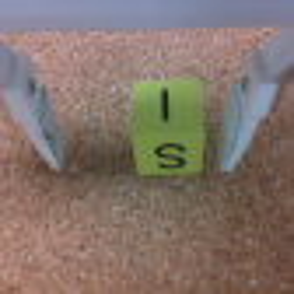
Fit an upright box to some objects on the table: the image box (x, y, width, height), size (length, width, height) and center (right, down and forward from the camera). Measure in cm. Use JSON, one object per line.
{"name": "green letter cube", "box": [130, 77, 76, 98], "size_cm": [3.4, 3.3, 3.6], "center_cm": [1.2, -0.8, 18.5]}

